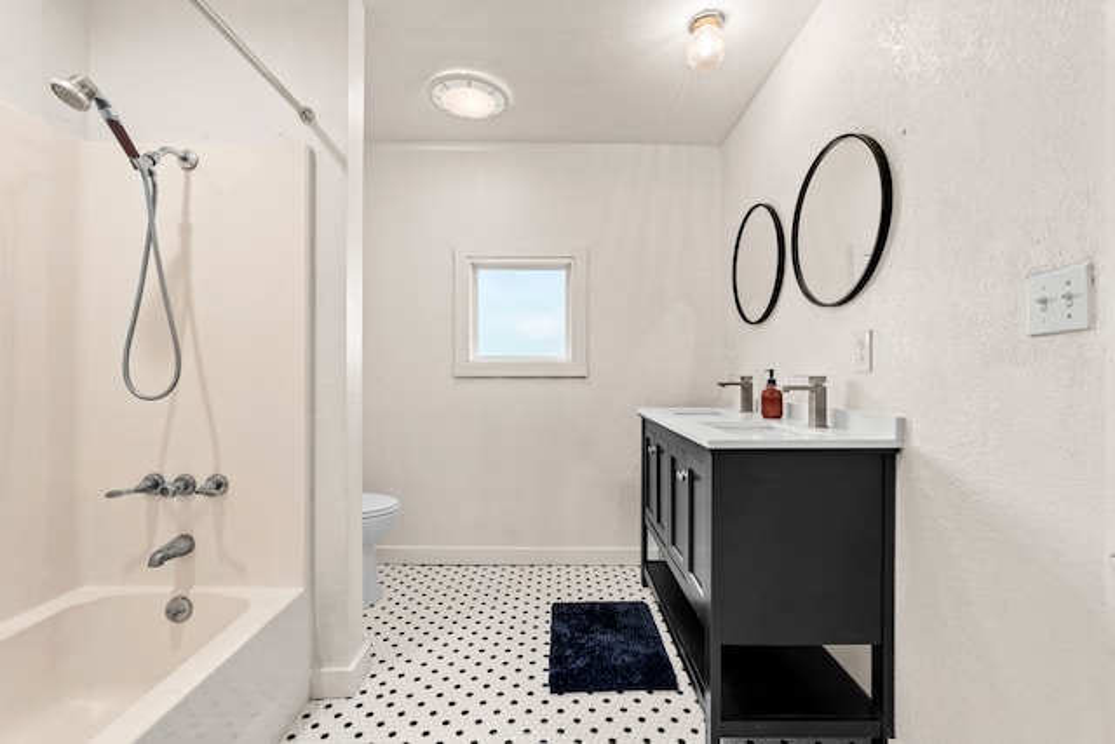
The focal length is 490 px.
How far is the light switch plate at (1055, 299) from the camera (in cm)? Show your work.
Edges: (1060, 267), (1060, 333)
Physical size ≈ 11.8 cm
Size in the image = 333 - 267 = 66 px
Distance = focal length · physical size / size in the image = 490 · 11.8 / 66 = 87.6 cm
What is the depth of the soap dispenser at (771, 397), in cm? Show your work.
Edges: (771, 368), (771, 419)
Physical size ≈ 19.6 cm
Size in the image = 419 - 368 = 51 px
Distance = focal length · physical size / size in the image = 490 · 19.6 / 51 = 188.3 cm
